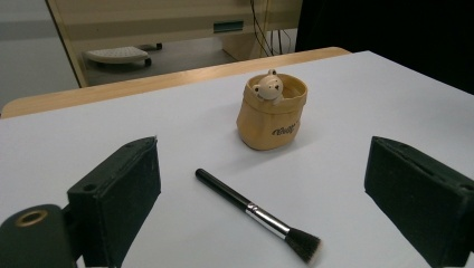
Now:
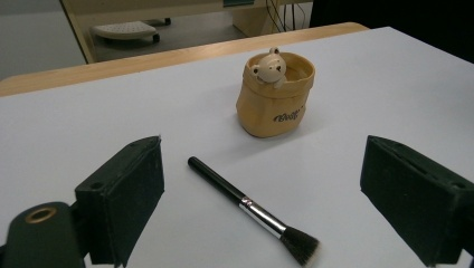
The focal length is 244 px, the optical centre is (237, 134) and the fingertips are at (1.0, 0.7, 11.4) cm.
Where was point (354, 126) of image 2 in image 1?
[346, 138]
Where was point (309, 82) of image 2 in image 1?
[302, 99]
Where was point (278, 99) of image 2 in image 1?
[277, 115]
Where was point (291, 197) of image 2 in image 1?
[292, 202]
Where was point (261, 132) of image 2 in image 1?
[261, 145]
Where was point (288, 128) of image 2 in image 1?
[286, 142]
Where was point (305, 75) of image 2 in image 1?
[299, 93]
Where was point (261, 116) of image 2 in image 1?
[260, 130]
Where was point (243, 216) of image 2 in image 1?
[249, 220]
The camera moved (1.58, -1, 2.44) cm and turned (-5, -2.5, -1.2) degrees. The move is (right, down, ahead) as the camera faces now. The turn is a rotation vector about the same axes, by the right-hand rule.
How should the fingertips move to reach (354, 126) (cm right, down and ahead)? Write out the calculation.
Match in image 1: (346, 138)
Lens distortion: small
With the camera's turn undone = (346, 138) rotated by (5, 2.5, 1.2) degrees = (359, 119)
Shift in y = 119 - 126 = -7 px, too small to triangulate
Estimated depth: about 32.0 cm
Right of the camera: about 15.5 cm
Down from the camera: about -1.0 cm
From the fingertips = (right, down, depth) - fingertips = (15.5, -1.0, 32.0) - (1.0, 0.7, 11.4) = (14.5, -1.7, 20.6) cm
Between the fingers? no
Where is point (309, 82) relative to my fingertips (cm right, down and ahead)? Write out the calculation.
Match in image 1: (302, 99)
Lens distortion: small
With the camera's turn undone = (302, 99) rotated by (5, 2.5, 1.2) degrees = (316, 78)
Shift in x = 316 - 309 = 7 px, too small to triangulate
Estimated depth: about 25.8 cm
Right of the camera = (x - centre x) * depth / focal length = (309 - 237) * 25.8 / 244 = 7.6 cm
Down from the camera = (y - centre y) * depth / focal length = (82 - 134) * 25.8 / 244 = -5.5 cm
From the fingertips = (right, down, depth) - fingertips = (7.6, -5.5, 25.8) - (1.0, 0.7, 11.4) = (6.6, -6.2, 14.4) cm
Between the fingers? no
